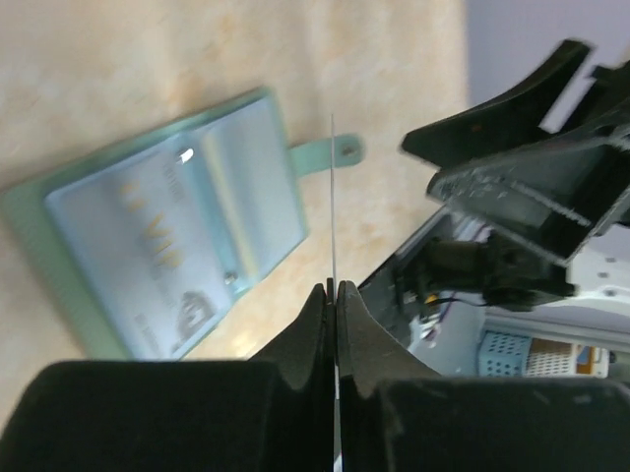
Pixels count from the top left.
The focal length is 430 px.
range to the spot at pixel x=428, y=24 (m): 0.496
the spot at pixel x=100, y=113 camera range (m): 0.180
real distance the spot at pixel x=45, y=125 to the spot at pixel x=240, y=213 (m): 0.106
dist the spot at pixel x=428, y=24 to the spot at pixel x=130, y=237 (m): 0.450
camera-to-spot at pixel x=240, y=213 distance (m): 0.246
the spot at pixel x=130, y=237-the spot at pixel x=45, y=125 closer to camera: spot at pixel x=45, y=125
